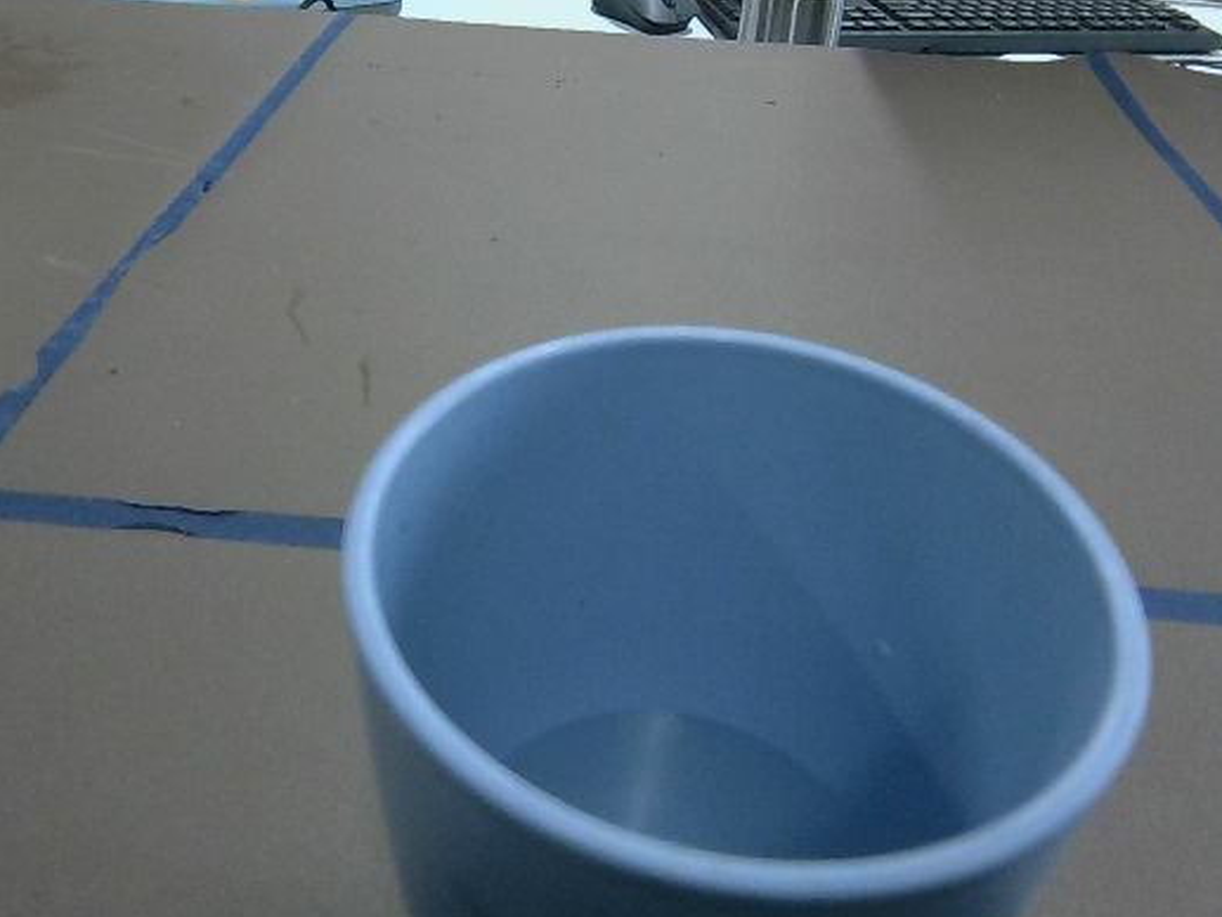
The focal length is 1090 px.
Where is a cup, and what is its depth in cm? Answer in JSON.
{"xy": [745, 646], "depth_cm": 16.5}
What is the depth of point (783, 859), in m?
0.168
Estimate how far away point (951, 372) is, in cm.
33.6
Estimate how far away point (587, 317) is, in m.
0.353
